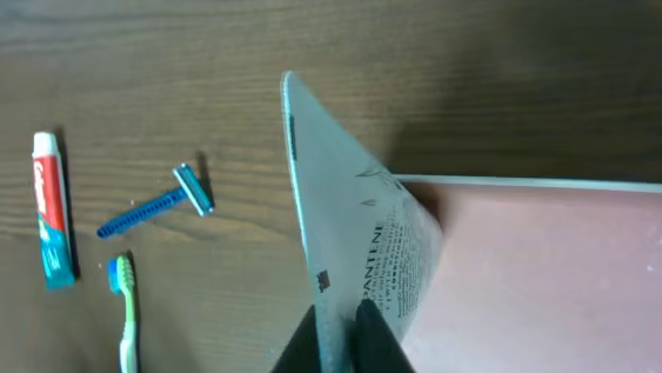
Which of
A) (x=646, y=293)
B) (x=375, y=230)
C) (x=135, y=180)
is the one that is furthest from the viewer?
(x=135, y=180)

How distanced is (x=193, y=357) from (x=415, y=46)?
0.972 feet

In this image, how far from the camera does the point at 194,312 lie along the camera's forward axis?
309mm

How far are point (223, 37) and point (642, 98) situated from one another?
0.32 meters

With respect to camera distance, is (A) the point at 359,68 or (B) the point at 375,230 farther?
(A) the point at 359,68

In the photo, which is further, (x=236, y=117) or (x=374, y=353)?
(x=236, y=117)

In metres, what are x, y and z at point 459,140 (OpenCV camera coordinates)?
(0.089, -0.032, 0.262)

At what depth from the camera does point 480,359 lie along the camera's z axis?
0.788 feet

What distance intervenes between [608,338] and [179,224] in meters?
0.32

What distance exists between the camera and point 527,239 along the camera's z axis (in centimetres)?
24.1

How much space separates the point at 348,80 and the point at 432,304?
17.4cm

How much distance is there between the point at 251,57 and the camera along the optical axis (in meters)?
0.32

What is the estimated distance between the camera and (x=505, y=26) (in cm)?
26.2

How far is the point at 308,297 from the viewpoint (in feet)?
0.92

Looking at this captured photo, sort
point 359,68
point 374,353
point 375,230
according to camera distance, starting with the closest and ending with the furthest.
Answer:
1. point 374,353
2. point 375,230
3. point 359,68

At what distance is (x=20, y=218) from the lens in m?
0.39

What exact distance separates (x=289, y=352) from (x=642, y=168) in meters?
0.26

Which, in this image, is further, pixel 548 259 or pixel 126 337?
pixel 126 337

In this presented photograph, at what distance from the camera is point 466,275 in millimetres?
250

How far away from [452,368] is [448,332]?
2.3 cm

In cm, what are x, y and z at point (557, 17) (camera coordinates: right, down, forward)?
(15.3, -11.4, 25.2)

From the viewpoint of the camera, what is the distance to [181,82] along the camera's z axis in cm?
34.4

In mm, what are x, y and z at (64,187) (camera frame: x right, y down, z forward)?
(-253, 1, 366)
